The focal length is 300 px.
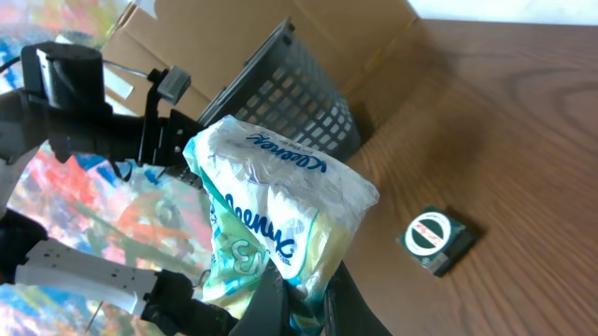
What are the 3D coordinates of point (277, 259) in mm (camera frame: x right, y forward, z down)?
(-5, 76, 24)

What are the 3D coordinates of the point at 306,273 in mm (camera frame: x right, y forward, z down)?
(3, 71, 25)

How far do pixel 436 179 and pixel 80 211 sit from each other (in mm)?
1278

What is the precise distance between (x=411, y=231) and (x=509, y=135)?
0.575 feet

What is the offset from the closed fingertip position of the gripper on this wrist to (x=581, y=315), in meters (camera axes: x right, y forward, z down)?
(0.219, 0.136, 0.079)

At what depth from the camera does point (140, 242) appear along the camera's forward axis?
123.9 cm

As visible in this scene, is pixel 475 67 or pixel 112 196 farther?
pixel 112 196

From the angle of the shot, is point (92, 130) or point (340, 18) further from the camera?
point (340, 18)

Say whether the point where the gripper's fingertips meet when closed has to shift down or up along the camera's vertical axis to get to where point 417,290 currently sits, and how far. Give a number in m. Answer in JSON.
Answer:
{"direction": "down", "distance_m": 0.107}

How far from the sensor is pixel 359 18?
2.953 ft

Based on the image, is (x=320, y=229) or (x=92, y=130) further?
(x=92, y=130)

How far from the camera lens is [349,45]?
36.54 inches

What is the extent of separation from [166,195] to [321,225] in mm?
1201

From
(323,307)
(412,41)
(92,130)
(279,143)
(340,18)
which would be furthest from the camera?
(340,18)

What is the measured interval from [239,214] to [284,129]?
0.53 m

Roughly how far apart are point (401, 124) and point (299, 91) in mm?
207

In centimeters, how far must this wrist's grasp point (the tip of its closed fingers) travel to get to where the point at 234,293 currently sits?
2.3

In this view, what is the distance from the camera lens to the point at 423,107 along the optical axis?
56.4 cm

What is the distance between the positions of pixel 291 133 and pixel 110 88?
0.64 metres

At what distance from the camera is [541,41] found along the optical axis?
437 mm

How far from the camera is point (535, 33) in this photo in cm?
45.7

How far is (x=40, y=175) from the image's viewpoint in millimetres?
1089

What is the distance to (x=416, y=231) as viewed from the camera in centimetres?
36.5

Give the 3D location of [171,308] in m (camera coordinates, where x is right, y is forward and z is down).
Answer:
(-0.220, 0.531, 0.251)

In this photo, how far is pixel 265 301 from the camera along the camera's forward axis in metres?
0.07

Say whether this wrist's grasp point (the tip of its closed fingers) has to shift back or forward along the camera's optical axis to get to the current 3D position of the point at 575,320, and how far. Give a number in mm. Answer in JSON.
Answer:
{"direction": "forward", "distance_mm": 137}

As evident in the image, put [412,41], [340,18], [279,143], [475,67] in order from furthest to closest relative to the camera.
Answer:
[340,18] > [412,41] > [475,67] > [279,143]
